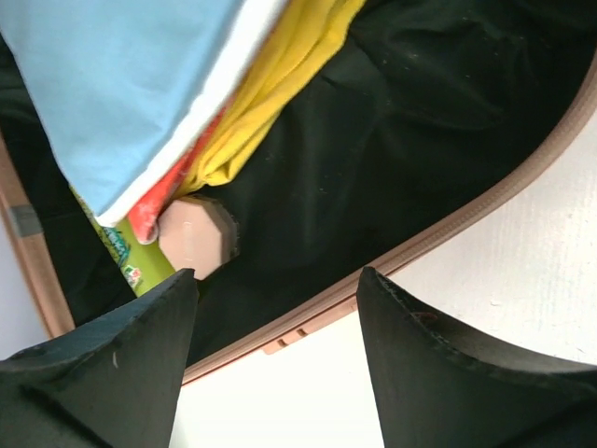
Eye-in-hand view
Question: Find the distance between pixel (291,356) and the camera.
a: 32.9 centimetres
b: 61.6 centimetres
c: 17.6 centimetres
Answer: a

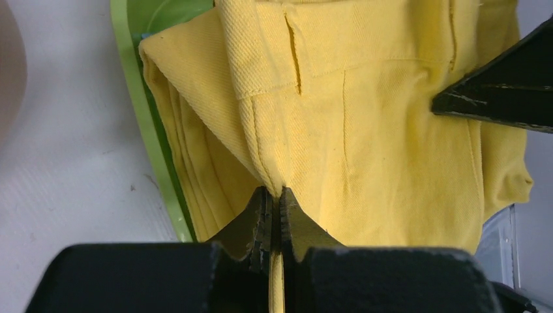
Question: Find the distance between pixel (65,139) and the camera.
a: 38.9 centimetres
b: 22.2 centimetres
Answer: b

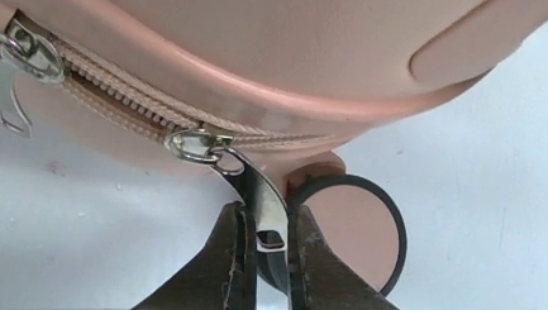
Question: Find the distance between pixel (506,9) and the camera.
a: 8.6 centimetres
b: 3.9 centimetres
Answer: a

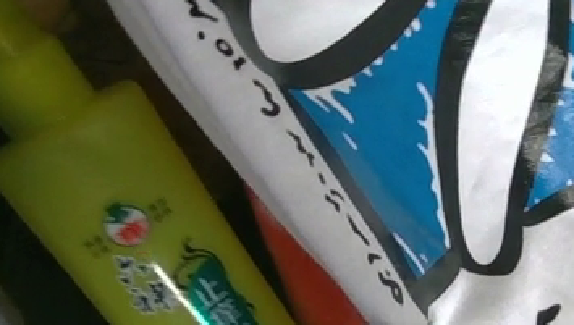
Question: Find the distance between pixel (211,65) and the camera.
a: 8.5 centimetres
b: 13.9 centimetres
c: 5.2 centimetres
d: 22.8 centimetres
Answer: b

